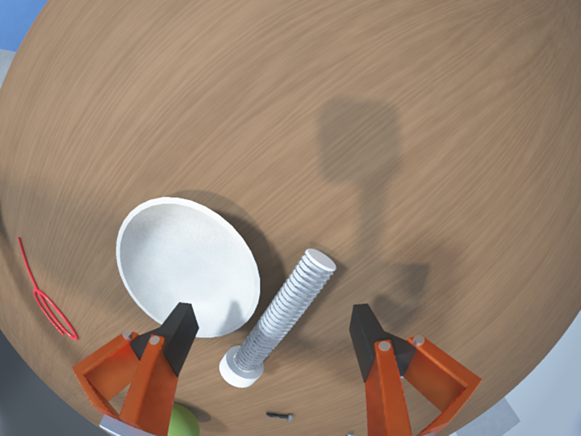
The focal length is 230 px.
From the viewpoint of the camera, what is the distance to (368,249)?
0.139 meters

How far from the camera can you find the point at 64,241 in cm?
13.4

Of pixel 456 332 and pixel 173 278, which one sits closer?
pixel 173 278

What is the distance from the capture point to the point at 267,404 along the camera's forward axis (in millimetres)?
191

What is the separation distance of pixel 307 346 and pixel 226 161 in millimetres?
147

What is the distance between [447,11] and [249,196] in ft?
0.650

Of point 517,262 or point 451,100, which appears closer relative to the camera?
point 451,100

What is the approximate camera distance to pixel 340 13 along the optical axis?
9.7 centimetres

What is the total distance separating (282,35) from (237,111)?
5.3 centimetres

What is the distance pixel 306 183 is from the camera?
0.127 meters

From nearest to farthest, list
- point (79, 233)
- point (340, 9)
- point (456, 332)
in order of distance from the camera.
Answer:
1. point (340, 9)
2. point (79, 233)
3. point (456, 332)

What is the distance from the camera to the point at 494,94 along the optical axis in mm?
108

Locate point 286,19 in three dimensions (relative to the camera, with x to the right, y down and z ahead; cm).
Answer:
(-0.2, -11.4, 9.9)

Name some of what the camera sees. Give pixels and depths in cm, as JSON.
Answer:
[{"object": "ball", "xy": [183, 422], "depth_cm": 16.3}, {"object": "bowl", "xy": [187, 265], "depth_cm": 13.6}, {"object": "bolt", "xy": [277, 319], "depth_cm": 12.6}]

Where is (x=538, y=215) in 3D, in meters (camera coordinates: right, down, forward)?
(0.253, -0.003, 0.137)

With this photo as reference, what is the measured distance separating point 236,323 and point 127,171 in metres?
0.119

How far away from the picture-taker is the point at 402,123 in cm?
11.7

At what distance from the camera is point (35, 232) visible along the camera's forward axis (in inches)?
5.17
